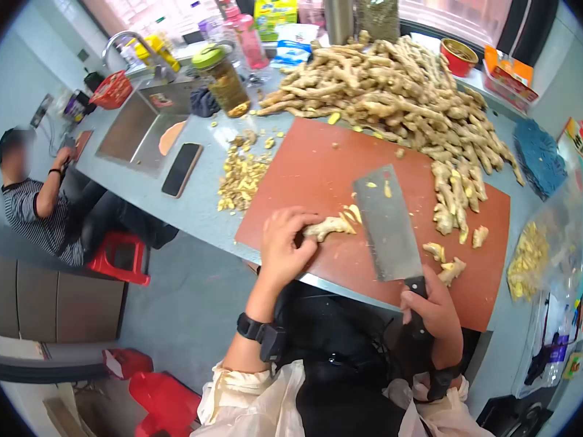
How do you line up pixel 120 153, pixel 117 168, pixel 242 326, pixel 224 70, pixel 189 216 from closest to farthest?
pixel 242 326, pixel 224 70, pixel 189 216, pixel 117 168, pixel 120 153

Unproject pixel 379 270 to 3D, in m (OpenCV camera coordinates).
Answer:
(0.146, 0.087, 0.343)

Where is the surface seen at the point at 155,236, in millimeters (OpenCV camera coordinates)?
(-897, 124, 1275)

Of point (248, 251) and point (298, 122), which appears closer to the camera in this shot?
point (248, 251)

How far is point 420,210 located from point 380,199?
103mm

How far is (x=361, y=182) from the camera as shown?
0.353 m

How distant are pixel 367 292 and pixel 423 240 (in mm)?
134

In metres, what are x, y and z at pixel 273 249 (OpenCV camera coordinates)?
(-0.028, 0.048, 0.343)

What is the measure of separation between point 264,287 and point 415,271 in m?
0.234

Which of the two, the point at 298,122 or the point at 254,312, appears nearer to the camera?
the point at 254,312

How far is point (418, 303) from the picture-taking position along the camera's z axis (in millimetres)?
262

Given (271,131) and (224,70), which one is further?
(271,131)

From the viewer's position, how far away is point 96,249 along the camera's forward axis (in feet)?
3.087

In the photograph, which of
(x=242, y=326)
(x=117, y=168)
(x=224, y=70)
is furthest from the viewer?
(x=117, y=168)

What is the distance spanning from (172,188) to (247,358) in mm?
407

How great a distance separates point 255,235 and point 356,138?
0.281 m

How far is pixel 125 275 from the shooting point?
46.15 inches

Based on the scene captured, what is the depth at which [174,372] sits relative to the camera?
1141 millimetres

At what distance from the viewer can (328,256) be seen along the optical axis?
0.372 metres

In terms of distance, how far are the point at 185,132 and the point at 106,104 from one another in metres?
0.663

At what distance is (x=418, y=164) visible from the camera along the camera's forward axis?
0.379 meters

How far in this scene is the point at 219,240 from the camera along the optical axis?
1.434 ft

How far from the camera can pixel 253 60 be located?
0.542 m
